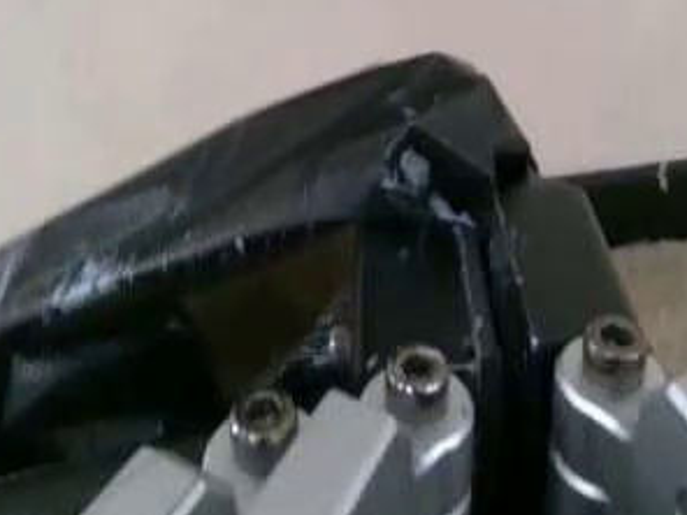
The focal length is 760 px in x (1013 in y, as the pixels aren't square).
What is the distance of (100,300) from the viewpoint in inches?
4.70

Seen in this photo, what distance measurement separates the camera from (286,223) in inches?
4.56

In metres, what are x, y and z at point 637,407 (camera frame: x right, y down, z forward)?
(0.034, 0.013, 0.086)

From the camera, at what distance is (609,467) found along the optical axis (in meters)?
0.087

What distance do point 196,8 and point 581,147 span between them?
0.950 ft

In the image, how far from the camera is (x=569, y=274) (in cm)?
10.2

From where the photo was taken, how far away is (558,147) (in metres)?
0.538

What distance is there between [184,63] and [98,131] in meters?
0.104

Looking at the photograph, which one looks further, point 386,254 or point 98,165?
point 98,165

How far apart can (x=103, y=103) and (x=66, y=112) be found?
38 millimetres

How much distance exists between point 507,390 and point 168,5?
49.7 cm

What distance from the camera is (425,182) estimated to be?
0.113 m

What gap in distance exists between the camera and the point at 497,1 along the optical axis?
1.599ft

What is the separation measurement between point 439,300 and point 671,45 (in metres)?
0.437

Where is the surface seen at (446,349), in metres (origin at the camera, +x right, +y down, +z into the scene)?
(0.013, 0.008, 0.096)

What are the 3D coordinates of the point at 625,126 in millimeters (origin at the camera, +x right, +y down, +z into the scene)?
(198, -69, 516)

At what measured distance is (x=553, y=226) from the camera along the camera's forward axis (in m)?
0.110

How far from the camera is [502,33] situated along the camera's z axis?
49.9cm

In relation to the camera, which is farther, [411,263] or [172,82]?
[172,82]

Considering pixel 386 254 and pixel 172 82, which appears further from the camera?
pixel 172 82
